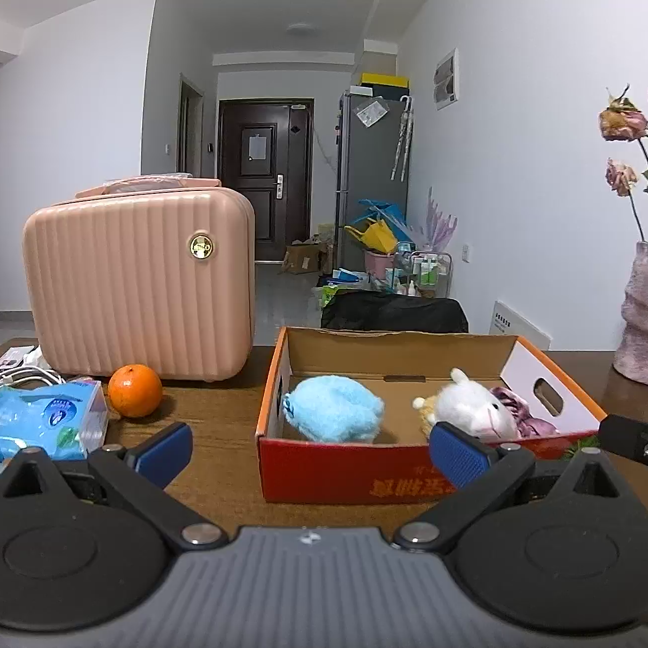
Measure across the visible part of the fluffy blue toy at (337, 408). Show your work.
Physical size ≈ 8.9 cm
Opposite edges: (283, 408), (383, 408)
Apparent size = 383 − 283 = 100 px
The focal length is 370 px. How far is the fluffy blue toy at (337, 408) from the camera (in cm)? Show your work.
Depth = focal length × physical size ÷ apparent size = 370 × 8.9 ÷ 100 = 32.9 cm
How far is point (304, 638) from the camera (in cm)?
3.6
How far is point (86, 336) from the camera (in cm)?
40.8
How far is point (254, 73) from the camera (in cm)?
371.1
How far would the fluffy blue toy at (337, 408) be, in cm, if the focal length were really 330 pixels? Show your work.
Depth = focal length × physical size ÷ apparent size = 330 × 8.9 ÷ 100 = 29.4 cm
